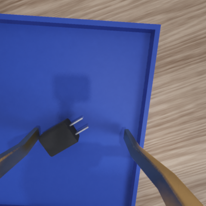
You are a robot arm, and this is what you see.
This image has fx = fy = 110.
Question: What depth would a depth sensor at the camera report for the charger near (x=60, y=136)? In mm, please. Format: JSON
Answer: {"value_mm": 120}

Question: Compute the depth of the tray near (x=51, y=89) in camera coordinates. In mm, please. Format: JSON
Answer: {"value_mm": 130}

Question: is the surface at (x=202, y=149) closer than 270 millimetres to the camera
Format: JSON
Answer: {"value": true}

